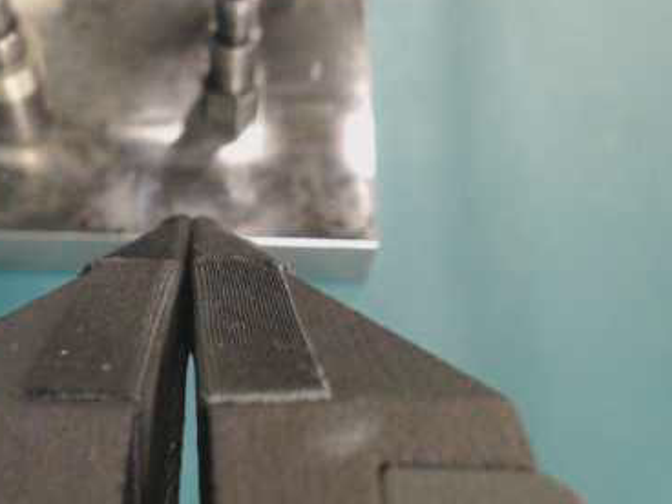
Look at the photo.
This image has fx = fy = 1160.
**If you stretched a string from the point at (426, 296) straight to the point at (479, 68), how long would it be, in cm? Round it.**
About 8 cm

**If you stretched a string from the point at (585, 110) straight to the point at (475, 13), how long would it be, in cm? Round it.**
About 5 cm

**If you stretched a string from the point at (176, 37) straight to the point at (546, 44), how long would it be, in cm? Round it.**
About 12 cm

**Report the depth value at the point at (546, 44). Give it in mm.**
About 372 mm

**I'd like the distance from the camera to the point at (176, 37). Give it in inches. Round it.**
About 13 in

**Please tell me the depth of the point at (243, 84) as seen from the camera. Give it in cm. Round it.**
About 31 cm

